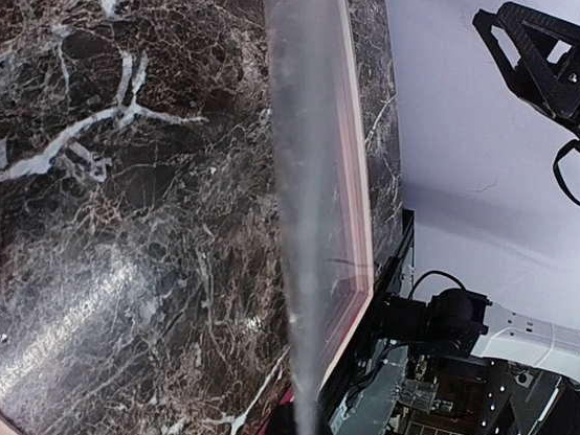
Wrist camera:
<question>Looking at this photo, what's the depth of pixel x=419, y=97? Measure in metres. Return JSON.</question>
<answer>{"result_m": 0.507}</answer>
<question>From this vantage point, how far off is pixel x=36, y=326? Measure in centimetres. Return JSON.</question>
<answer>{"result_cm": 10.7}</answer>
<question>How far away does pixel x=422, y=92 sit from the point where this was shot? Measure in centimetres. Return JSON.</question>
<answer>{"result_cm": 50.0}</answer>
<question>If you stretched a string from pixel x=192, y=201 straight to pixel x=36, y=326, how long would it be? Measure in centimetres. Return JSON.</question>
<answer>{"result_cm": 9.4}</answer>
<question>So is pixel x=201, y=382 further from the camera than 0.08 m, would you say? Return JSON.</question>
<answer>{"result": true}</answer>
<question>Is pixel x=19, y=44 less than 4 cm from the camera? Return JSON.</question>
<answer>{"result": false}</answer>
